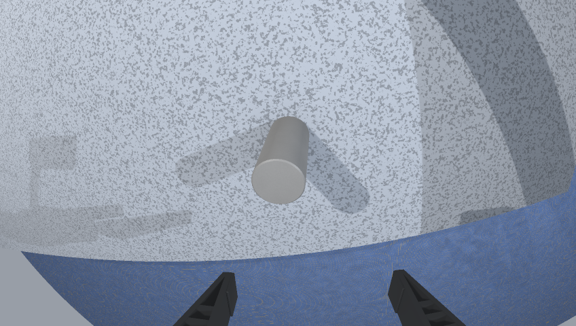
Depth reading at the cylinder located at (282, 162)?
15.9 centimetres
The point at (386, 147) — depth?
22.7 centimetres
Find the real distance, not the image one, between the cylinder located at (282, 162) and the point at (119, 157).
21.3 centimetres
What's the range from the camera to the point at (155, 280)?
192.3 centimetres
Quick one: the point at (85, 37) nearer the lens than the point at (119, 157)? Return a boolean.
True
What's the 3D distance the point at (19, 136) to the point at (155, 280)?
205.9 centimetres
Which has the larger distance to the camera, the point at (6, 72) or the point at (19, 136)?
The point at (19, 136)
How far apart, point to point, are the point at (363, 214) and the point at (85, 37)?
33.7 centimetres
